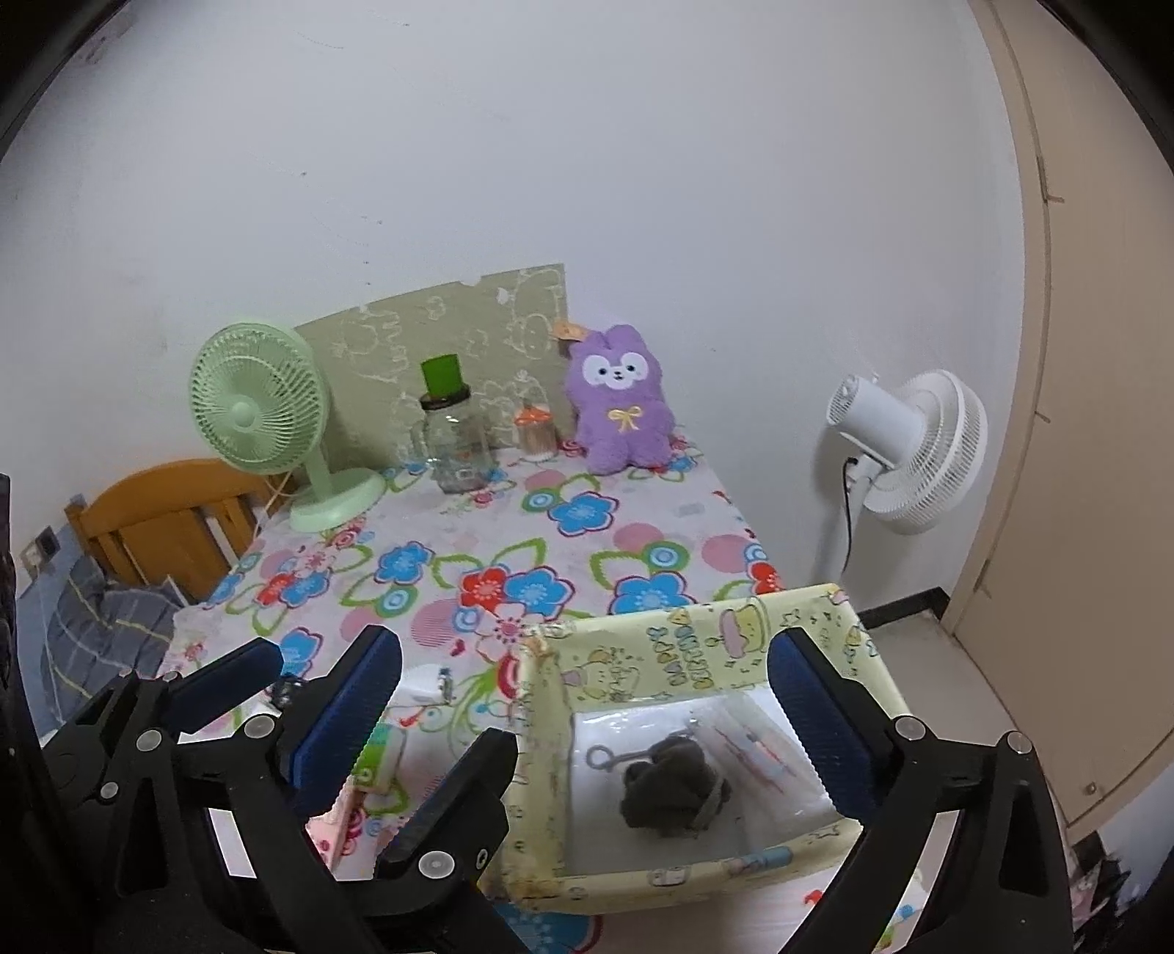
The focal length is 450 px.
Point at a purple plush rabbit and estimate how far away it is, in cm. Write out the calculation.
Pixel: (613, 379)
Endpoints: (576, 408), (661, 391)
Size in pixels = sqrt((661 - 576)**2 + (408 - 391)**2) = 87 px
True size ~ 12.2 cm
Depth = focal length * true size / size in pixels = 450 * 12.2 / 87 = 63.1 cm
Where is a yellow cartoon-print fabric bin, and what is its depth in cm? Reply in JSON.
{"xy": [580, 667], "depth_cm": 26.7}
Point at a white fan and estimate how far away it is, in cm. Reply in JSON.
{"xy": [919, 435], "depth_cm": 56.0}
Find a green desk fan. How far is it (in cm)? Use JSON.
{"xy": [258, 389], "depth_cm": 43.2}
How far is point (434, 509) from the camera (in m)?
0.593
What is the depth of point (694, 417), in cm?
74.5
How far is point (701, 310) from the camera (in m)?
0.653
